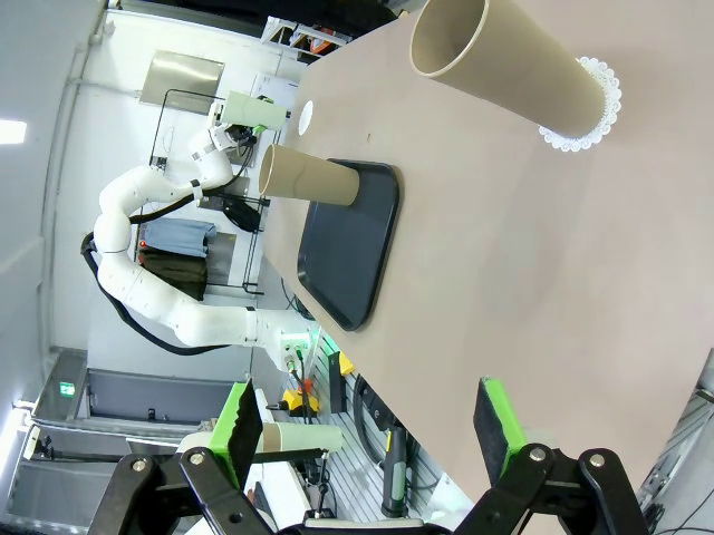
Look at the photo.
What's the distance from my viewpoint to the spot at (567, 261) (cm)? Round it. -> around 31 cm
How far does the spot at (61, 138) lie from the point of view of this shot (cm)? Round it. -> around 303 cm
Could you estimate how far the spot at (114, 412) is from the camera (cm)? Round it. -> around 441 cm
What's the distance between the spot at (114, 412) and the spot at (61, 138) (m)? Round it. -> around 3.44 m
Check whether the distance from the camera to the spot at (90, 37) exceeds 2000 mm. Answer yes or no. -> yes
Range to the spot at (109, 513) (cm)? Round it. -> around 7 cm
